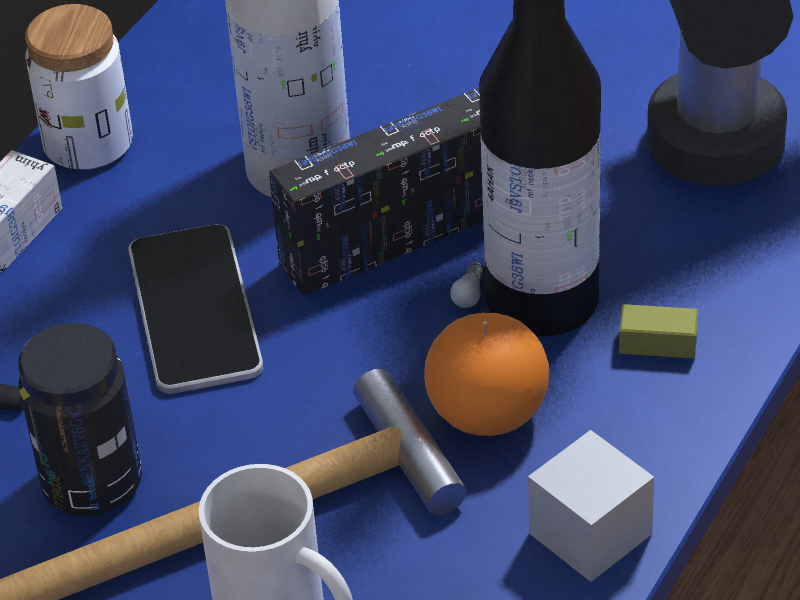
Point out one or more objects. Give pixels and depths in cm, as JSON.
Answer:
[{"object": "bulb", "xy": [468, 286], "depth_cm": 170.3}, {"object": "jar", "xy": [79, 419], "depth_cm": 153.3}]

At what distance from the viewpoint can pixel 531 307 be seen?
1676 millimetres

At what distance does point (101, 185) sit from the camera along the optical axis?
1.821m

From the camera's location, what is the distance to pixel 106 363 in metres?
1.533

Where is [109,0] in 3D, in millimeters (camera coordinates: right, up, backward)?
(-285, 294, -2504)

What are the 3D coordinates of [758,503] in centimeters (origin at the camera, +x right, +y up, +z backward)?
(34.8, -19.8, -247.9)

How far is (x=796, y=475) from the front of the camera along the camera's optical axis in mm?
2502

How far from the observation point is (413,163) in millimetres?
1703

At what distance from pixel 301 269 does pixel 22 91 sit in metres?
0.781

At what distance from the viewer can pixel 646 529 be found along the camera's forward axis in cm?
156.1

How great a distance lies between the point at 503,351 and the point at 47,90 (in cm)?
40.5

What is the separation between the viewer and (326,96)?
174.5 cm

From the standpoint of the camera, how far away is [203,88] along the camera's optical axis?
1.891m

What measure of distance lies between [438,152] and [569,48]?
0.181 meters

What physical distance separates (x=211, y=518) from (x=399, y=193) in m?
0.317

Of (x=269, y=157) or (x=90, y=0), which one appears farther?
(x=90, y=0)

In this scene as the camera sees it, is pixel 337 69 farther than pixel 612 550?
Yes

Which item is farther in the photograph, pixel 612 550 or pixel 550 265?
pixel 550 265
